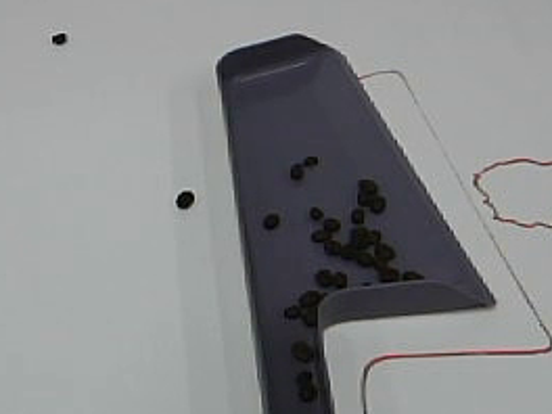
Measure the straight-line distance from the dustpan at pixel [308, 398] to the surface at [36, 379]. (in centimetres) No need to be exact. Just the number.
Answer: 12
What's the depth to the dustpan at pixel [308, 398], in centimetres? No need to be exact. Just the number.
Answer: 43
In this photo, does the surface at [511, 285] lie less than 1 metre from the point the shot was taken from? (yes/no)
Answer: Yes
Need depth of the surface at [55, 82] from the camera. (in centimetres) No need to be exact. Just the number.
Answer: 59
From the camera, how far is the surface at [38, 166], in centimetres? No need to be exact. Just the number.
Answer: 54
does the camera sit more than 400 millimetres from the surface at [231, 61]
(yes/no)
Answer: Yes
